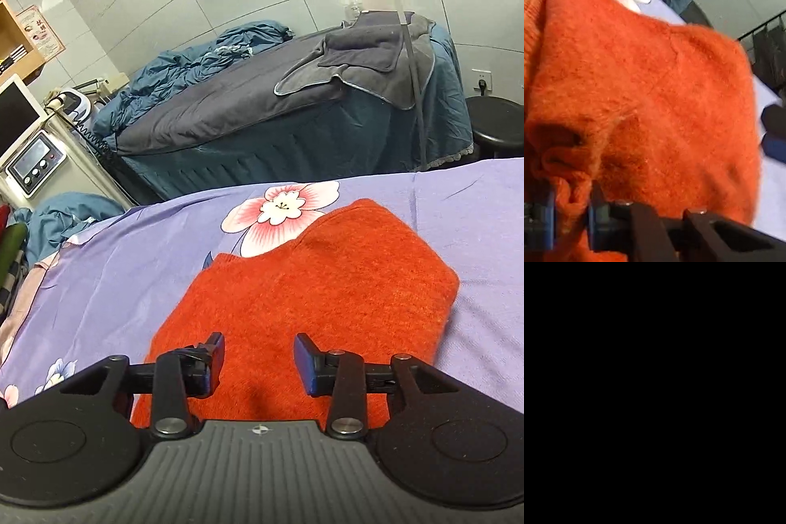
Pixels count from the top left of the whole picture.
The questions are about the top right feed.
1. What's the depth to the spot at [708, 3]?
about 135.1 centimetres
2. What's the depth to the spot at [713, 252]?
about 7.9 centimetres
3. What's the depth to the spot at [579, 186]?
about 12.4 centimetres
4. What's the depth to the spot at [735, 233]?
about 9.1 centimetres
